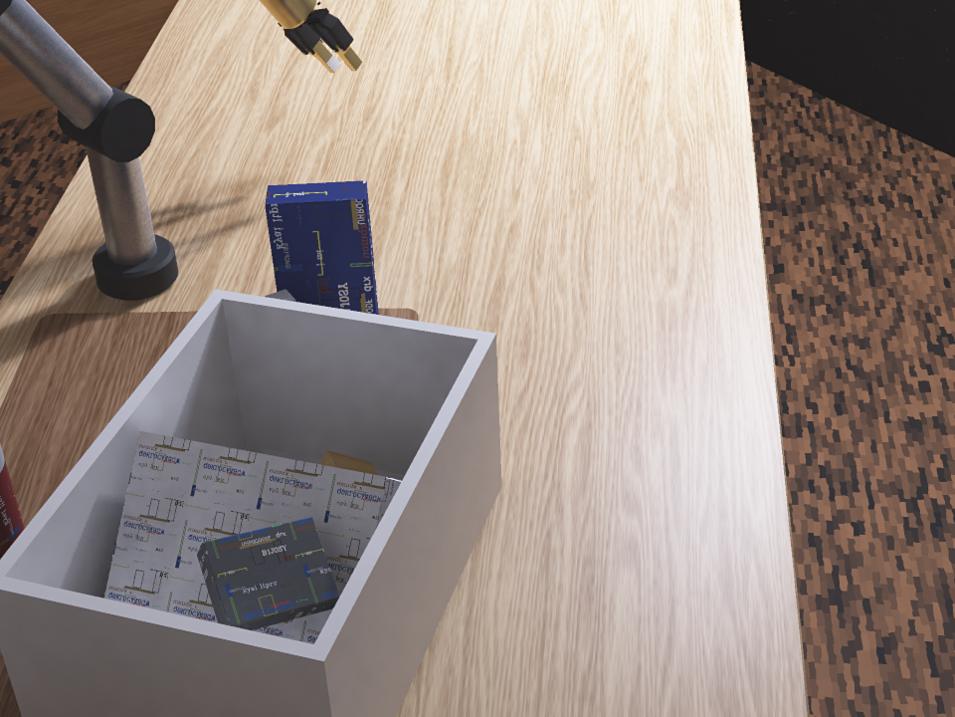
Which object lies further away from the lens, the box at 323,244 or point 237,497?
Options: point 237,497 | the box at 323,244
the box at 323,244
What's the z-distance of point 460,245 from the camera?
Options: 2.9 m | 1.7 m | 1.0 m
1.7 m
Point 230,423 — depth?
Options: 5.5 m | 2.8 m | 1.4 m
1.4 m
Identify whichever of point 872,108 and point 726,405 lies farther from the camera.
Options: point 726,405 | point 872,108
point 872,108
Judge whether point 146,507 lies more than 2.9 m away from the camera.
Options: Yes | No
No
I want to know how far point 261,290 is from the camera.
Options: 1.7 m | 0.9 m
1.7 m
